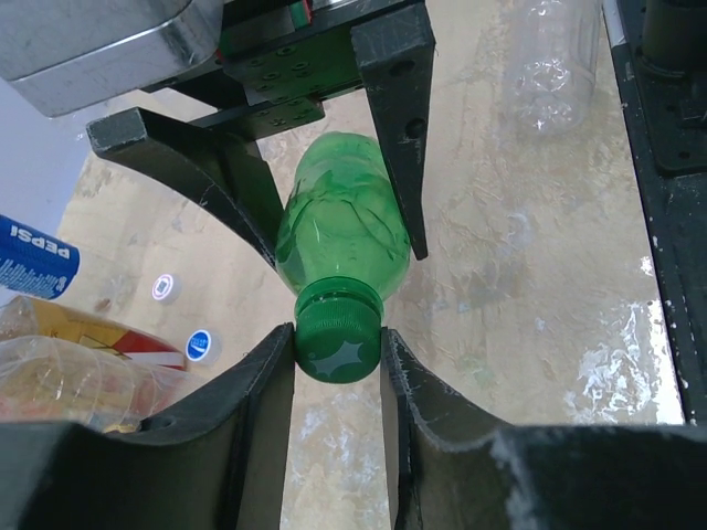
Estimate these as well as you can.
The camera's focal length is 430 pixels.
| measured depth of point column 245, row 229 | 187 mm. |
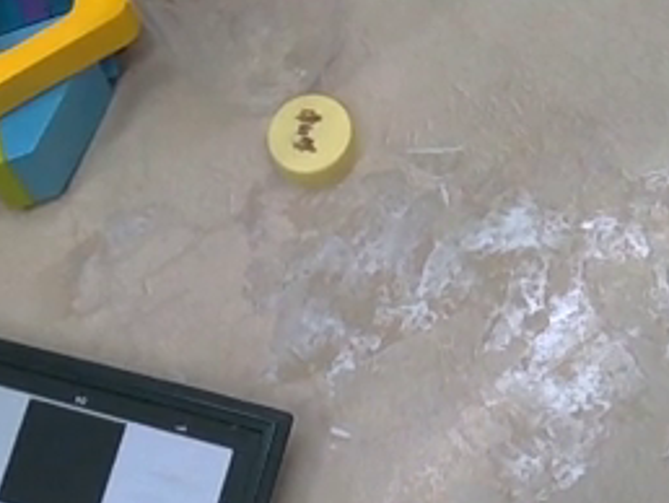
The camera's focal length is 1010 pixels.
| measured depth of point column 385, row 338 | 328 mm. |
